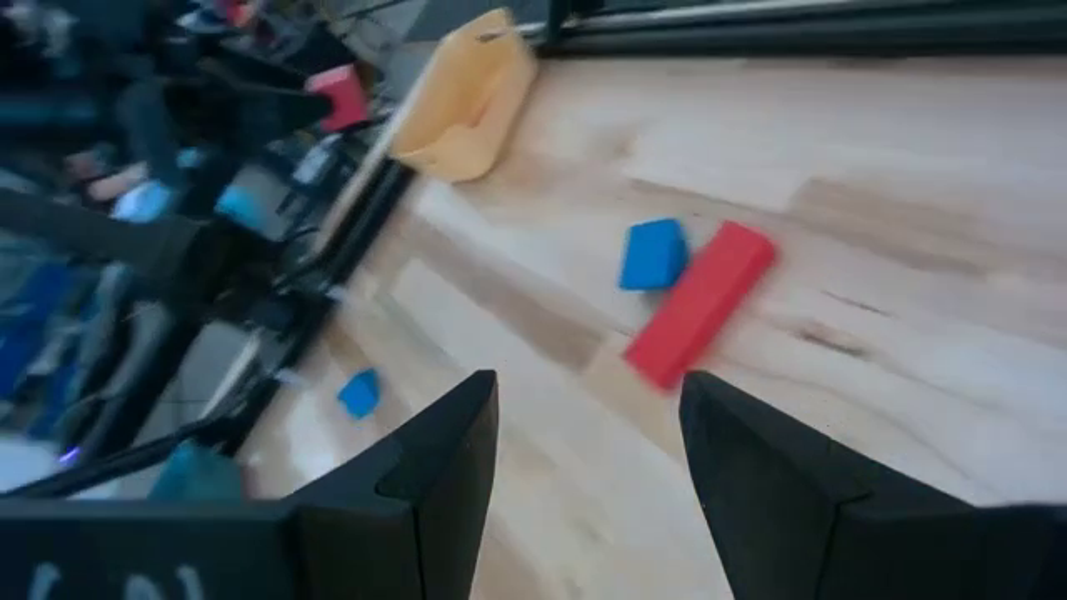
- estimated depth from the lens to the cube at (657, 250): 29.1 centimeters
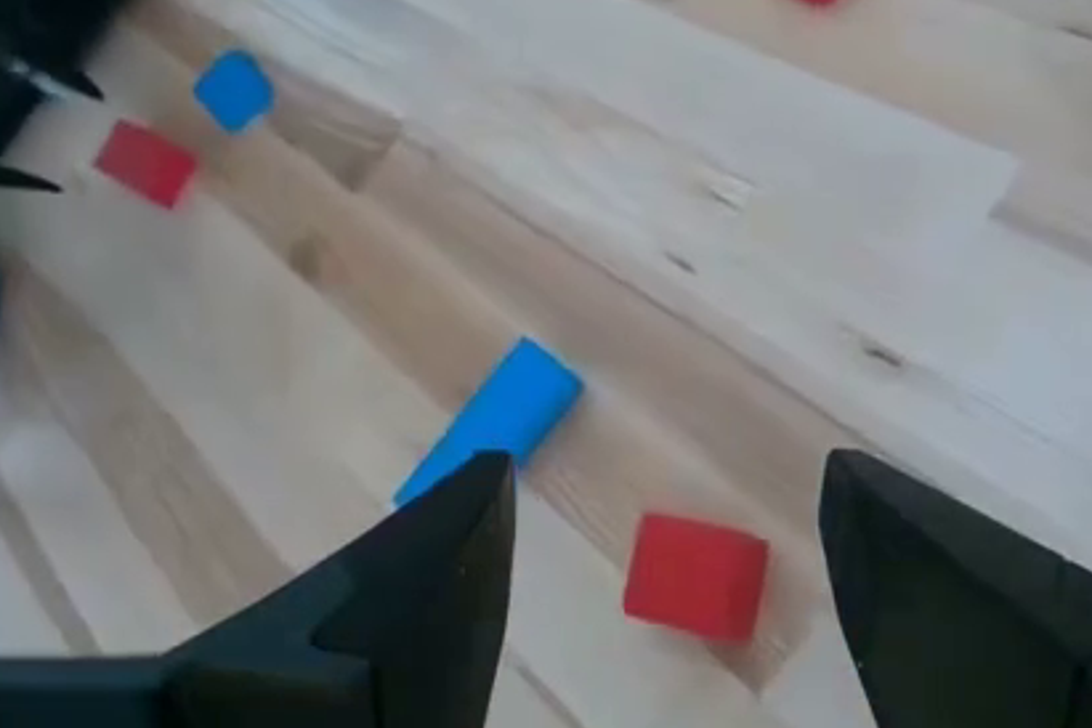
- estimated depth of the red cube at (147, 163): 43.7 centimeters
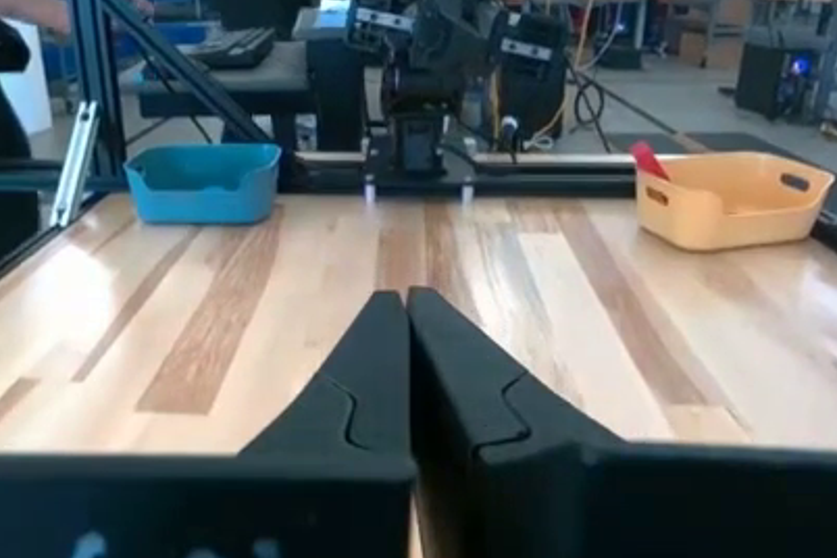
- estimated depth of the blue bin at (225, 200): 66.8 centimeters
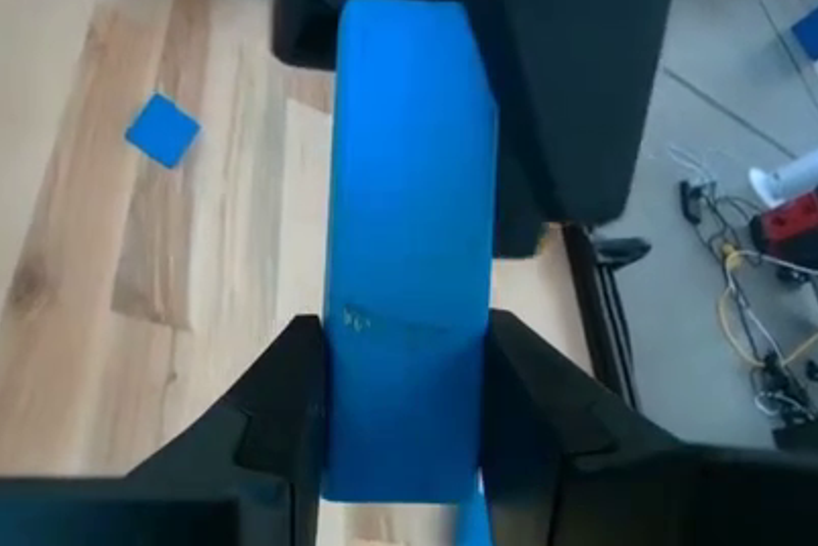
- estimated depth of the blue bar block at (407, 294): 9.8 centimeters
